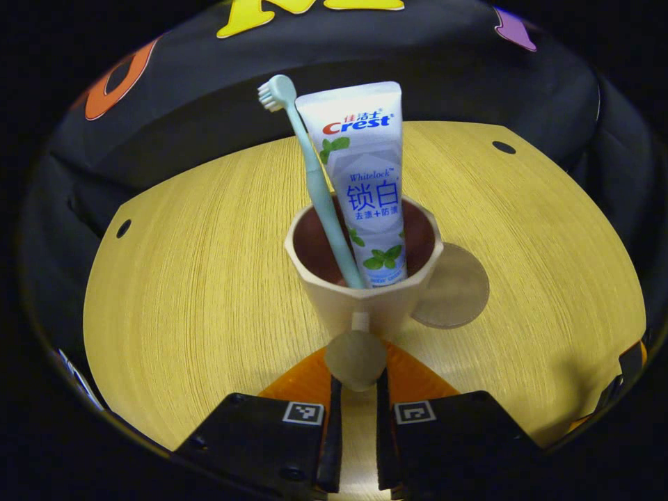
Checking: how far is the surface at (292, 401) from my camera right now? Estimated at 7.0 centimeters.
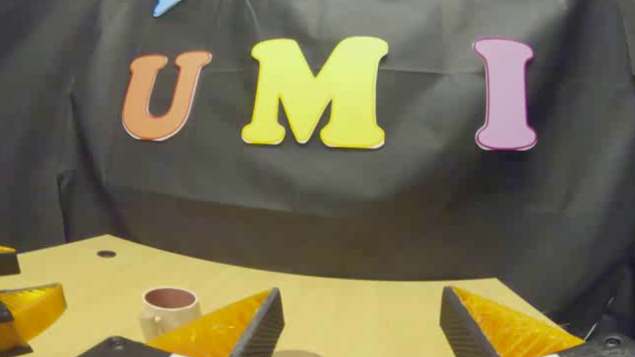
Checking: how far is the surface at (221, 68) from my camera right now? Estimated at 82.6 centimeters.
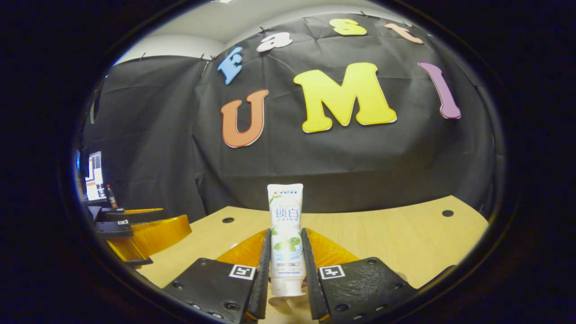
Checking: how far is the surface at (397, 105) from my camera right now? Estimated at 36.0 centimeters.
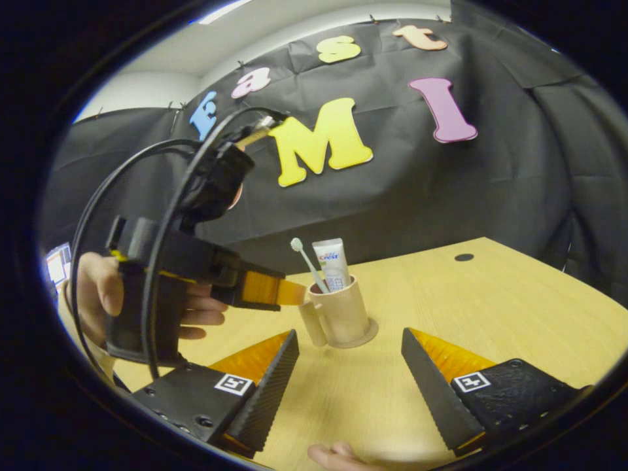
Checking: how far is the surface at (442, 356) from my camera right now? Estimated at 8.4 centimeters.
